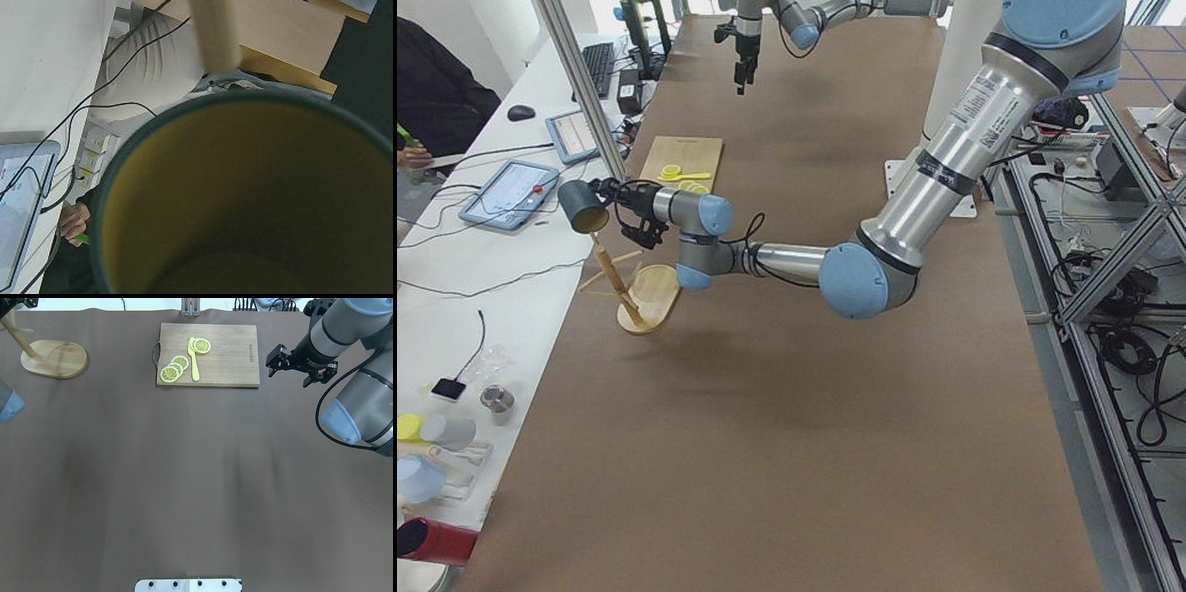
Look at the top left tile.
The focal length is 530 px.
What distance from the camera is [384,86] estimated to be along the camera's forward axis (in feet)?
2.736

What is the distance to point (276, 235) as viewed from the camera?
179 mm

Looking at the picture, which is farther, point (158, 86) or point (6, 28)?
point (158, 86)

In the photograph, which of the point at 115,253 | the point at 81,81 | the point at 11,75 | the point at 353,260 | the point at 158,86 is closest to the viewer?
the point at 115,253

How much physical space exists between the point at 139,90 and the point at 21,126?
0.353 m

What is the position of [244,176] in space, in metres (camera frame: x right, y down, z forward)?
(0.014, 0.009, 0.159)

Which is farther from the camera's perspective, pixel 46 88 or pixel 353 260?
pixel 46 88

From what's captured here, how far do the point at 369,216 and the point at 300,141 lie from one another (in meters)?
0.027

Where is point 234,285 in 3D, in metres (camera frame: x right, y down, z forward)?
(0.014, 0.051, 0.193)

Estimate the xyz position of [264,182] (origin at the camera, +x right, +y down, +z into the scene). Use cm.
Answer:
(2.0, 1.1, 16.0)

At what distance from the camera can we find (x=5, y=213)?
82.4 centimetres

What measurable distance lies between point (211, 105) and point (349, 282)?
0.070 meters

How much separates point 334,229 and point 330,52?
728mm

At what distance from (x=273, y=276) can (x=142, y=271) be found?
50 mm

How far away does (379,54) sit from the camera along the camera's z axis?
2.711 feet

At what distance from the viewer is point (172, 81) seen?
1232 mm

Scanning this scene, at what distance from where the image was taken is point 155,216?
0.510 feet

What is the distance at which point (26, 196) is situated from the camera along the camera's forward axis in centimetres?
87.3

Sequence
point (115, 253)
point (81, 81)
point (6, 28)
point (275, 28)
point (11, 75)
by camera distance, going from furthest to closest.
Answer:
point (81, 81) > point (275, 28) > point (11, 75) > point (6, 28) > point (115, 253)

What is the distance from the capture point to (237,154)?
0.151 meters

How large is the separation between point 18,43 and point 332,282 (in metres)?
0.667

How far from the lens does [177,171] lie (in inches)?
5.85

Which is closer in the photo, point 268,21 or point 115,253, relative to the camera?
point 115,253
